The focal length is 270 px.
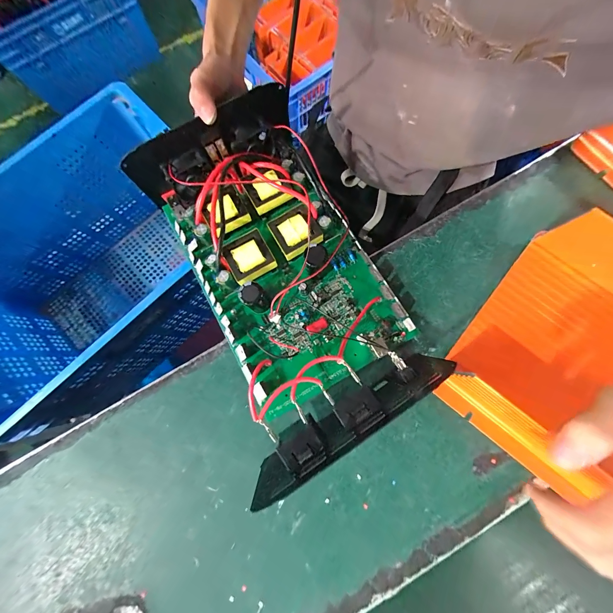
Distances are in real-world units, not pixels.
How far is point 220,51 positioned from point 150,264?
2.050 feet

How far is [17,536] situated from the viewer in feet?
0.869

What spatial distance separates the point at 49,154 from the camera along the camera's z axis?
52.6cm

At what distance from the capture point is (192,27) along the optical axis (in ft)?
4.719

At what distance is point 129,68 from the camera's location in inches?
46.31

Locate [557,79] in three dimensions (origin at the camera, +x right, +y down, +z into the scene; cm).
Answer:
(23.5, -21.2, 25.1)

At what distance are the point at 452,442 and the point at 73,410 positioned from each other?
697 mm

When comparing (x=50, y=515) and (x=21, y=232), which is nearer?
(x=50, y=515)

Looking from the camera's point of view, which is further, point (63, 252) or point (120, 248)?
point (120, 248)

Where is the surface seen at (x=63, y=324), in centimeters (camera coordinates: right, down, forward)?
(-68.3, 5.1, 75.6)

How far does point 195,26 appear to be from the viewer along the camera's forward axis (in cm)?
144.3

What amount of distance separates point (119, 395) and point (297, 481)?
2.188 feet

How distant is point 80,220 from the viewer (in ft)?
2.221

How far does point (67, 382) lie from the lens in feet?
1.457

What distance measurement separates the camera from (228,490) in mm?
269

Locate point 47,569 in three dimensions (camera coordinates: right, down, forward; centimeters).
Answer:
(-25.0, 25.3, 25.9)

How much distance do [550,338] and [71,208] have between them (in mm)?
933

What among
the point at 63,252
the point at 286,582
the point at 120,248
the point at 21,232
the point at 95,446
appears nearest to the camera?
the point at 286,582

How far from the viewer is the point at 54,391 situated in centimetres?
42.9

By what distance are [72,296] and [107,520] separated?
0.723 m

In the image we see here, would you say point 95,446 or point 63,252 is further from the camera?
point 63,252

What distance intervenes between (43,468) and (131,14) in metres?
1.684

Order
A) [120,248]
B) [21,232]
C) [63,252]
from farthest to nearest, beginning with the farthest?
[120,248], [63,252], [21,232]
